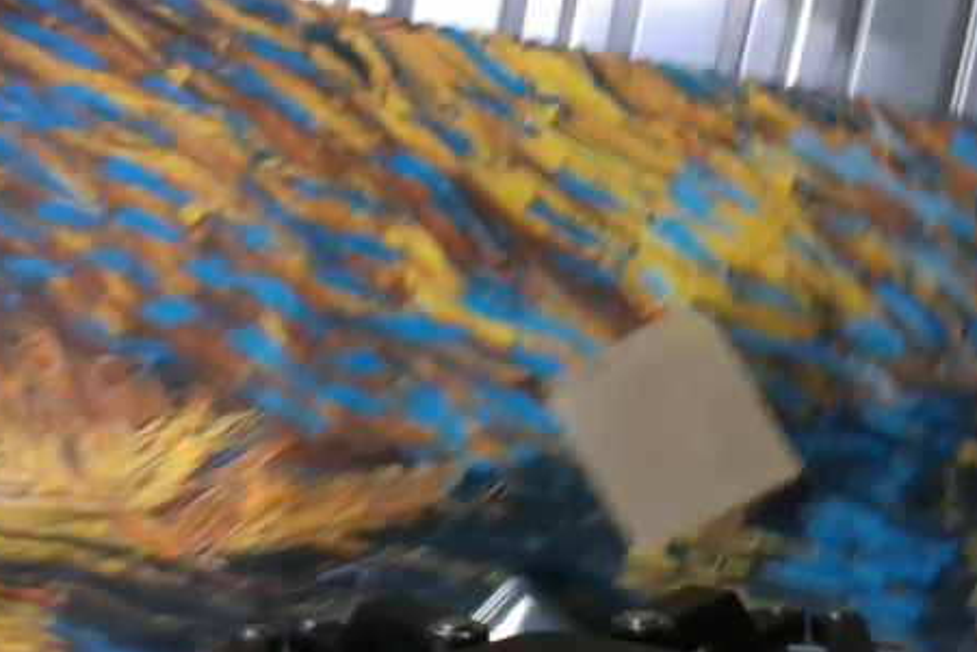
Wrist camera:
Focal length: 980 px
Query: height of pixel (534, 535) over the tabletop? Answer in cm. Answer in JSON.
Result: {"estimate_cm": 0.0}
